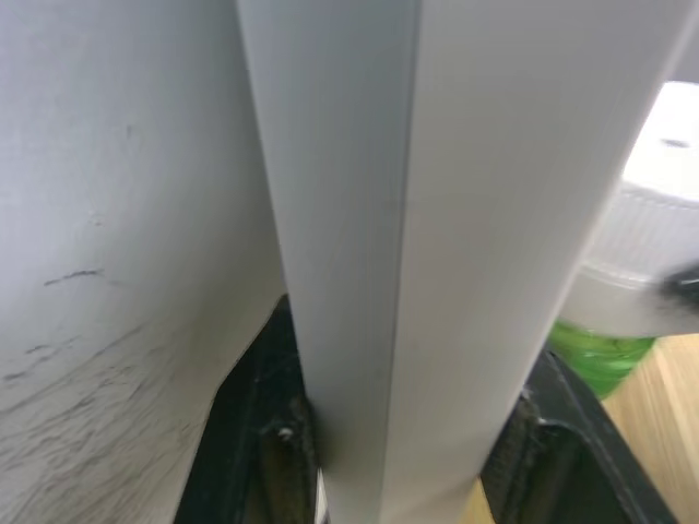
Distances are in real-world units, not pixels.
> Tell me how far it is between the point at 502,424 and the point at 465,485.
18 millimeters.
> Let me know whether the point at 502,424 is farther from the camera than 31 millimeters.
Yes.
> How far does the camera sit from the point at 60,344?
65 millimeters.
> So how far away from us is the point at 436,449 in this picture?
63 millimeters.
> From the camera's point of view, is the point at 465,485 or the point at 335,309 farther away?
The point at 465,485.
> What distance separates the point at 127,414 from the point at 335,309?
55 millimeters.
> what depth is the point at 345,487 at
74 millimeters.
